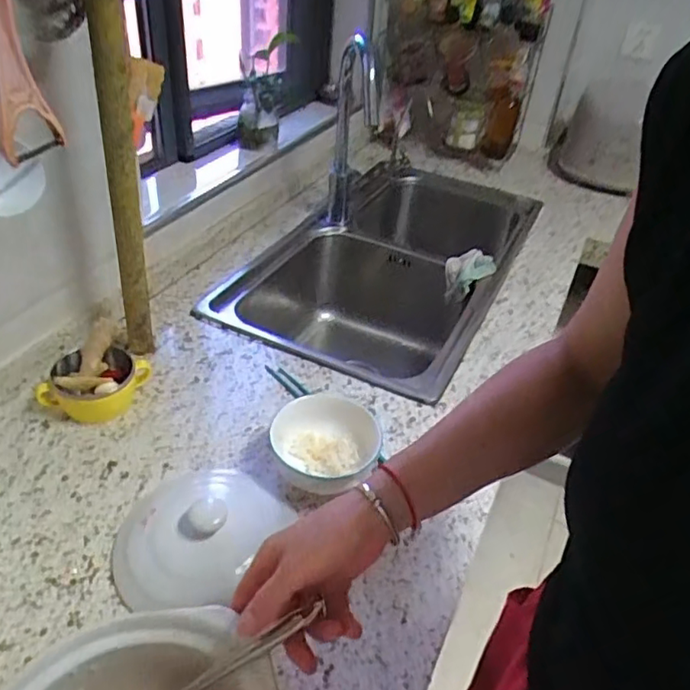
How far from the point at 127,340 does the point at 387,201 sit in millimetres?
713

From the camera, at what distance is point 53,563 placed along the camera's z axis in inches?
23.20

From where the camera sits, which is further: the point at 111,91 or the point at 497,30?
the point at 497,30

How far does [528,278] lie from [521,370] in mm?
674

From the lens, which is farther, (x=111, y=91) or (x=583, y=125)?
(x=583, y=125)

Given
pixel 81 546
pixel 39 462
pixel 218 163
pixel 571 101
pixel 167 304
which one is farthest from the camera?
pixel 571 101

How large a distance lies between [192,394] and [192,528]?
238 mm

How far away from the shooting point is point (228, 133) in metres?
1.219

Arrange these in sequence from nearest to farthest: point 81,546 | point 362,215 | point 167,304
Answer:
point 81,546
point 167,304
point 362,215

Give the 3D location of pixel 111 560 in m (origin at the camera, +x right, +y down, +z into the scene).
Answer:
(-0.231, 0.213, 0.597)

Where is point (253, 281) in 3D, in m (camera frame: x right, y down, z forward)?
(-0.156, -0.109, 1.032)

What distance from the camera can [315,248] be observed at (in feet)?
3.832

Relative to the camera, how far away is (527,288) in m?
1.068

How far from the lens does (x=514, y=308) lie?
39.98 inches

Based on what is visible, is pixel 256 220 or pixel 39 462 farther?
pixel 256 220

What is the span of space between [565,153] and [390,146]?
450 millimetres

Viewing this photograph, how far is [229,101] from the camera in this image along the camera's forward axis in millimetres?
1340

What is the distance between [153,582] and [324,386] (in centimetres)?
34.1

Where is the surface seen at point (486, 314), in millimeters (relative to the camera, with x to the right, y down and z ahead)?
(233, -51, 995)

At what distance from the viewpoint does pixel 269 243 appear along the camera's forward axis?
114.4 cm

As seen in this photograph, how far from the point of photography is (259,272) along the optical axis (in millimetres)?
1049

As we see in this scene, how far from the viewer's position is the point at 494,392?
18.49 inches

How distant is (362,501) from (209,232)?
2.389 feet
